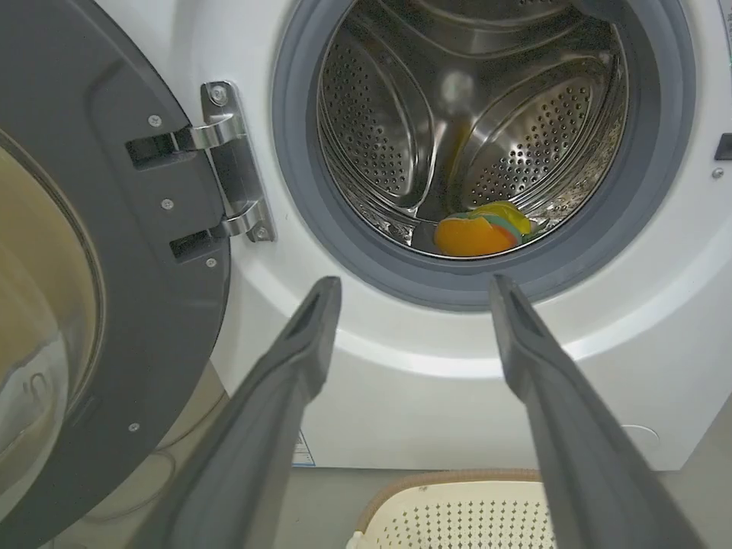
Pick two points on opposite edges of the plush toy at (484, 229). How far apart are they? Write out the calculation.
True size ≈ 15.9 cm
Edges: (436, 245), (526, 217)
Apparent size = sqrt((526 - 436)^2 + (245 - 217)^2) = 94 px
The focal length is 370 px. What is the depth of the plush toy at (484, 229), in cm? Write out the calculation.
Distance = focal length * true size / apparent size = 370 * 15.9 / 94 = 62.6 cm
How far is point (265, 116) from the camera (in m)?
0.307
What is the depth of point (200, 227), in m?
0.289
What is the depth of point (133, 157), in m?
0.251
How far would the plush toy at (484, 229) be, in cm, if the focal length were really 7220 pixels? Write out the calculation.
Distance = focal length * true size / apparent size = 7220 * 15.9 / 94 = 1221.3 cm
